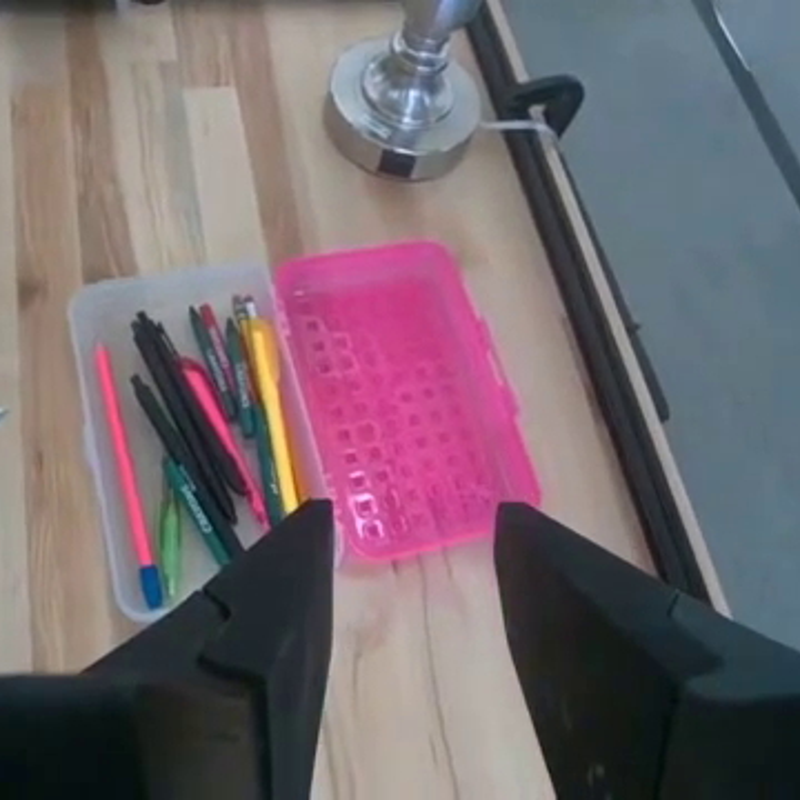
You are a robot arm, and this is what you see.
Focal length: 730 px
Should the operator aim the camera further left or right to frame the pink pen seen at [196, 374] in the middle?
Left.

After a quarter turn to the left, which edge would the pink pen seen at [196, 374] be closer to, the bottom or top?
Bottom.

